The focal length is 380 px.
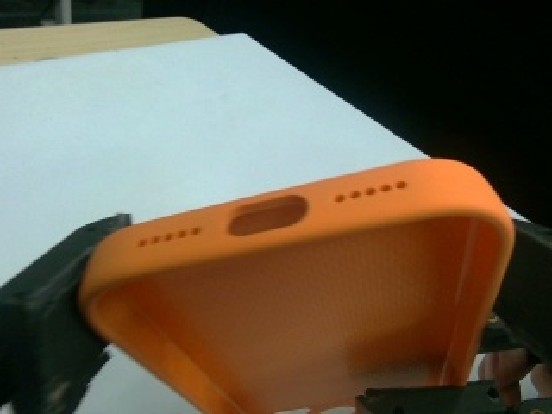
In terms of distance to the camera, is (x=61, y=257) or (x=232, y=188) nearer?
(x=61, y=257)

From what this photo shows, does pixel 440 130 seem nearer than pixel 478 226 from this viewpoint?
No

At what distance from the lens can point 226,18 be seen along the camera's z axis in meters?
1.24

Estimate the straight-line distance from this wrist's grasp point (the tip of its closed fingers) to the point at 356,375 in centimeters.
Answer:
5.4

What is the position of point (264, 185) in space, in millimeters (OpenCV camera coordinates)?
(-9, -17, 303)

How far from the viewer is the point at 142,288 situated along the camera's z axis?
0.09 metres

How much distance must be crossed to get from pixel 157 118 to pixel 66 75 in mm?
87

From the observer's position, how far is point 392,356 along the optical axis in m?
0.12

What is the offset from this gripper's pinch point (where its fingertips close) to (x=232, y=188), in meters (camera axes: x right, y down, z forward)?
(-0.044, -0.021, 0.174)

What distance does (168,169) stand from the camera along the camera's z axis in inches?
11.01

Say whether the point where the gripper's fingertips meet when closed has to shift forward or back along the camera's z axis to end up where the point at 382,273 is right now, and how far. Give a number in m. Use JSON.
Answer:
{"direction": "back", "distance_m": 0.025}

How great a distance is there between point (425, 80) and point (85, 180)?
2.351 ft

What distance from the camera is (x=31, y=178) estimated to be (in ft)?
0.77

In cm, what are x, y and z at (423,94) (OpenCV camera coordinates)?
(30.6, -23.5, 77.4)

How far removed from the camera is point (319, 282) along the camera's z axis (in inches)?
3.52

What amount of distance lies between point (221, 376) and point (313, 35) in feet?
3.22

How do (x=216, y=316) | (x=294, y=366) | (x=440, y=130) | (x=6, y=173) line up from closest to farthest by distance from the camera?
(x=216, y=316), (x=294, y=366), (x=6, y=173), (x=440, y=130)

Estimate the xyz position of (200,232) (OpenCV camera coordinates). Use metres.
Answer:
(-0.013, 0.004, 0.066)

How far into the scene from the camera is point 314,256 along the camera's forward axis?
83 millimetres

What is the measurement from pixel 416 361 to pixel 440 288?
41 mm

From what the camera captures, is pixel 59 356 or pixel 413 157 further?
pixel 413 157

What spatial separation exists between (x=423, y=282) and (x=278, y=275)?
0.117ft

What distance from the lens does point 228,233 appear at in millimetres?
68

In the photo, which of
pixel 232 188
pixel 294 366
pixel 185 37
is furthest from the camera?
pixel 185 37

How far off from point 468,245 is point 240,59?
1.366ft

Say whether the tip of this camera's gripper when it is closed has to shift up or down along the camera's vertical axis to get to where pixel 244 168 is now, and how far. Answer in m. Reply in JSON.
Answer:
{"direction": "up", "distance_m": 0.040}

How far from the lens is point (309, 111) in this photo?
0.41 m
